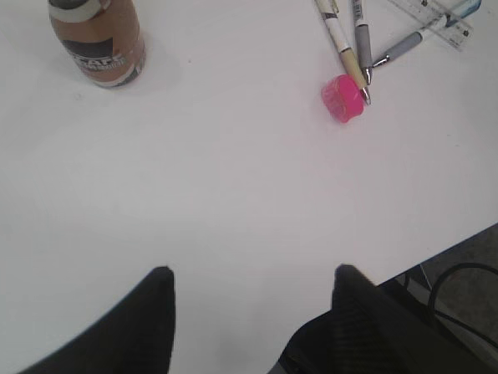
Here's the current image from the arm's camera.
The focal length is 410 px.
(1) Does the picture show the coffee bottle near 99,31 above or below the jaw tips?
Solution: In the picture, the coffee bottle near 99,31 is above the jaw tips.
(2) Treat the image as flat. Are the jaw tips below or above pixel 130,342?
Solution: In the image, the jaw tips are above pixel 130,342.
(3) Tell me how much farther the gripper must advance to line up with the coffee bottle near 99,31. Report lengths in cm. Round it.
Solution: Counting only the direction the gripper points, the coffee bottle near 99,31 is ahead of the jaw tips by 18cm.
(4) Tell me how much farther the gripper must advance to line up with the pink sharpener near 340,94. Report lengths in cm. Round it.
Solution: Counting only the direction the gripper points, the pink sharpener near 340,94 is ahead of the jaw tips by 26cm.
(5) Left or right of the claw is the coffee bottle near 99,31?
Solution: In this image, the coffee bottle near 99,31 sits on the gripper's left.
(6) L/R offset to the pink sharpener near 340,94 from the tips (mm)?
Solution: I need to move sideways to line up with the pink sharpener near 340,94, and the move is 75mm right.
